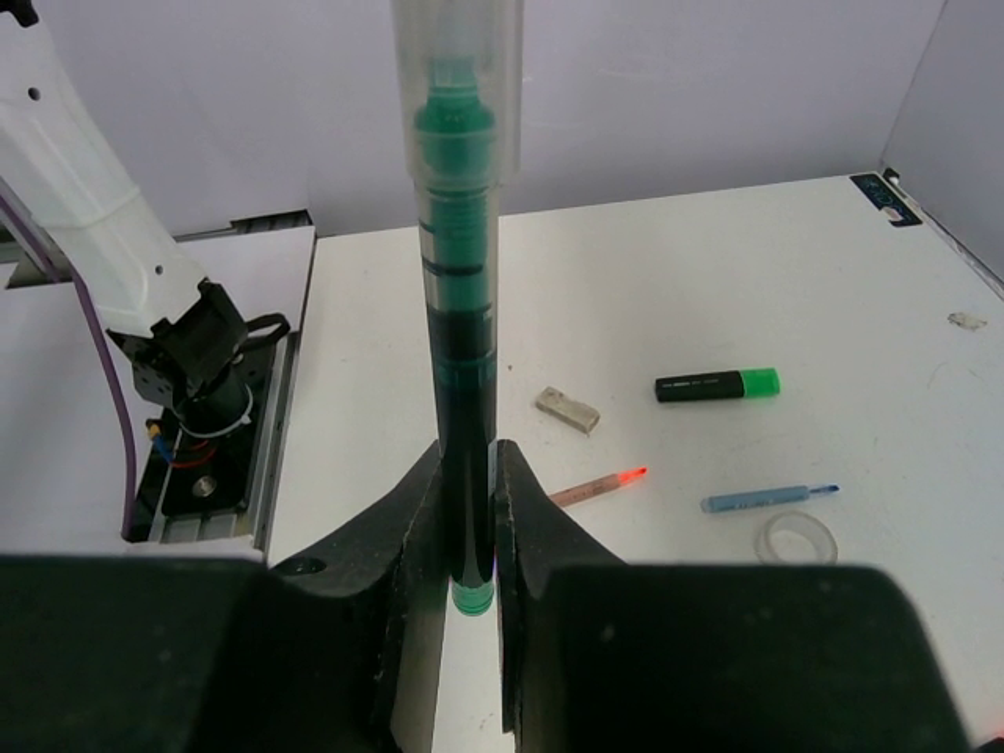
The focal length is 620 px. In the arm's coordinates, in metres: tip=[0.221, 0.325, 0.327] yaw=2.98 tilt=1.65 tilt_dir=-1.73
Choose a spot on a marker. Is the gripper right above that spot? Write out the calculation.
Marker: at (764, 498)
Where the gripper would land: below the picture
Gap right in the picture ≈ 0.192 m
Gap up in the picture ≈ 0.171 m
Picture right, in the arm's axes = (cos(yaw), sin(yaw)) = (cos(2.98), sin(2.98)) = (-0.987, 0.161)
Picture up, in the arm's axes = (-sin(yaw), cos(yaw)) = (-0.161, -0.987)
Move = gap right * picture right + gap up * picture up = 0.192 * (-0.987, 0.161) + 0.171 * (-0.161, -0.987) = (-0.217, -0.138) m
Target = tip + move = (0.221, 0.325) + (-0.217, -0.138) = (0.004, 0.187) m
Distance to move = sqrt((-0.217)^2 + (-0.138)^2) = 0.257 m
Lined up (within 0.02 m)? 0.257 >= 0.02, so no
